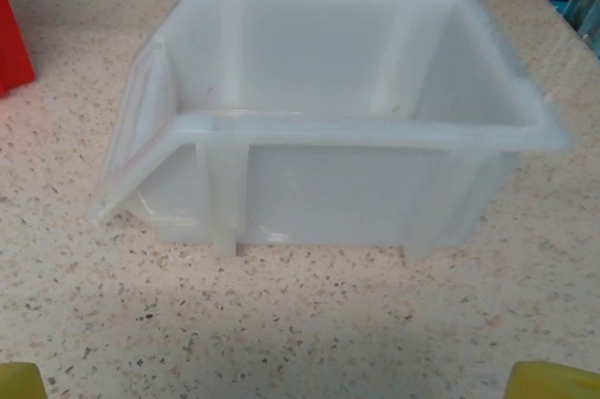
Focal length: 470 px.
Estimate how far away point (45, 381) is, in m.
0.177
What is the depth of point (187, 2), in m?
0.233
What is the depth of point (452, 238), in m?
0.224
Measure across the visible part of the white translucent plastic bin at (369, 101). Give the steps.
Real span ≈ 18.7 cm
Edge pixels: (119, 112), (555, 120)
Span in the image = sqrt((555 - 119)^2 + (120 - 112)^2) = 436 px
